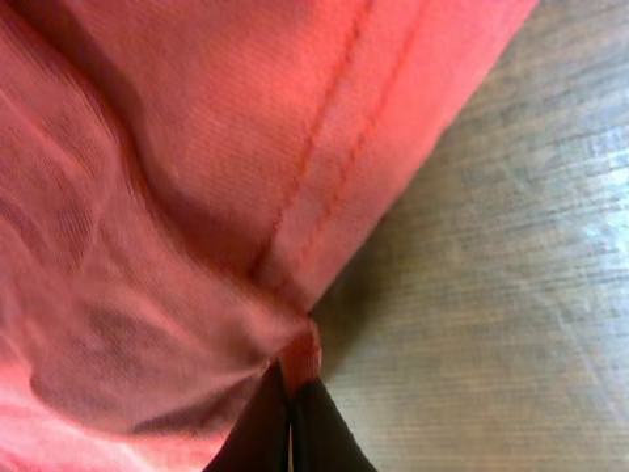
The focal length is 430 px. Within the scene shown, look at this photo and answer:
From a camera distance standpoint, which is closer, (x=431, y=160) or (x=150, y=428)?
(x=431, y=160)

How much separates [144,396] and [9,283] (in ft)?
0.14

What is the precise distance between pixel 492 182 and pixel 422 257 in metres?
0.02

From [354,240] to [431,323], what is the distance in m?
0.02

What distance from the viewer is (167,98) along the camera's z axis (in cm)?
6.6

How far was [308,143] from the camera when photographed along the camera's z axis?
0.07m

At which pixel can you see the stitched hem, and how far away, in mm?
(325, 215), 71 mm

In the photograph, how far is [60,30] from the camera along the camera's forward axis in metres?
0.07

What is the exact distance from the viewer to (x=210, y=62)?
0.06m

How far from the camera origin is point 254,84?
2.46 inches

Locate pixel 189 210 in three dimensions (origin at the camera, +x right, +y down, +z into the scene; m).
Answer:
(-0.023, -0.005, 0.076)

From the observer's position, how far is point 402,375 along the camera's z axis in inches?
3.54

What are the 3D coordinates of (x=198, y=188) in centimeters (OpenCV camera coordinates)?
(-2.0, -0.8, 7.3)

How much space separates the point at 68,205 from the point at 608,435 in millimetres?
115

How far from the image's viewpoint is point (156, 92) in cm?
6.6

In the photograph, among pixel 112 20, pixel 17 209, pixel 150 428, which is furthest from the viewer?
pixel 150 428

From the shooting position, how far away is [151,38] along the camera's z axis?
0.06 m
